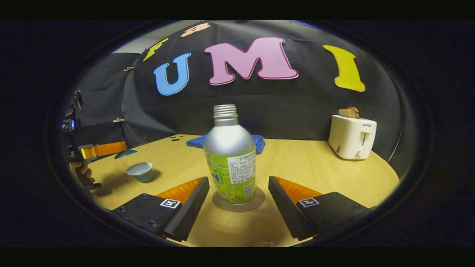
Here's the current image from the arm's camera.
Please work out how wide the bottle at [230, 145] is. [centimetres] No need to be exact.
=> 6cm
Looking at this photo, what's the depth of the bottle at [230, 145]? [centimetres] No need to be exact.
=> 13cm
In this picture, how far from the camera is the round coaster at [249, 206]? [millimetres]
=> 172mm
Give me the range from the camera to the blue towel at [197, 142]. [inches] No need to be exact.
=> 20in
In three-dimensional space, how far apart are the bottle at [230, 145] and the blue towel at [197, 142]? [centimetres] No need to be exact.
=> 41cm
